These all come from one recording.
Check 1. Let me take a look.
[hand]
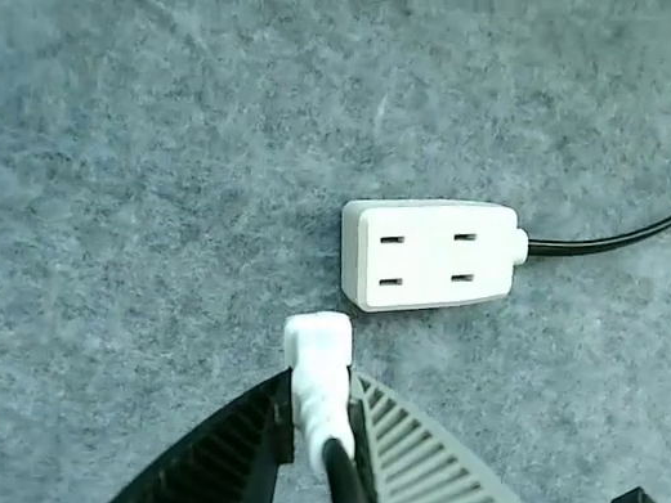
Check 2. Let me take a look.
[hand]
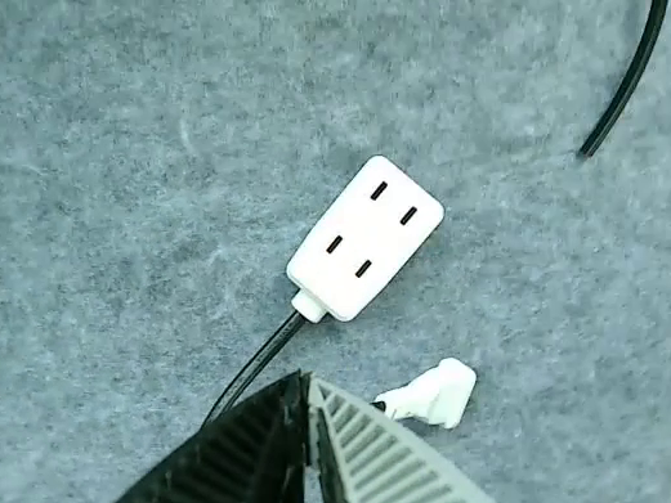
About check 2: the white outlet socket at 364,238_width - 3.0 centimetres
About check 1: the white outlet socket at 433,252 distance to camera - 17.3 centimetres
